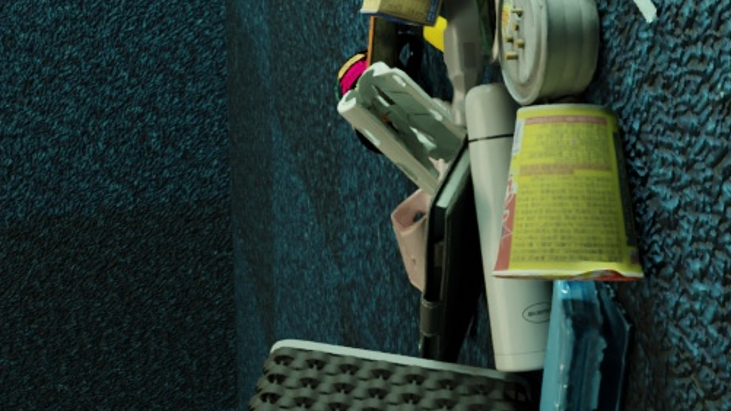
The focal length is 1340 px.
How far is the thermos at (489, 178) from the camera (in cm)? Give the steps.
Opposite edges: (491, 83), (528, 371)
True size parallel to the image plane ≈ 23.1 cm
Size in the image = √((528 − 491)² + (371 − 83)²) = 290 px
Depth = focal length × true size / size in the image = 1340 × 23.1 / 290 = 106.7 cm
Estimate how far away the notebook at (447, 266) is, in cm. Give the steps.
Opposite edges: (465, 143), (449, 362)
True size parallel to the image plane ≈ 18.7 cm
Size in the image = √((465 − 449)² + (362 − 143)²) = 220 px
Depth = focal length × true size / size in the image = 1340 × 18.7 / 220 = 113.9 cm
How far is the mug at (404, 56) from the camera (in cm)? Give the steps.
Opposite edges: (418, 31), (360, 144)
True size parallel to the image plane ≈ 13.3 cm
Size in the image = √((418 − 360)² + (144 − 31)²) = 127 px
Depth = focal length × true size / size in the image = 1340 × 13.3 / 127 = 140.3 cm
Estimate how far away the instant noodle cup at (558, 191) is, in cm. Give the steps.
Opposite edges: (567, 104), (567, 278)
True size parallel to the image plane ≈ 11.6 cm
Size in the image = 278 − 104 = 174 px
Depth = focal length × true size / size in the image = 1340 × 11.6 / 174 = 89.3 cm
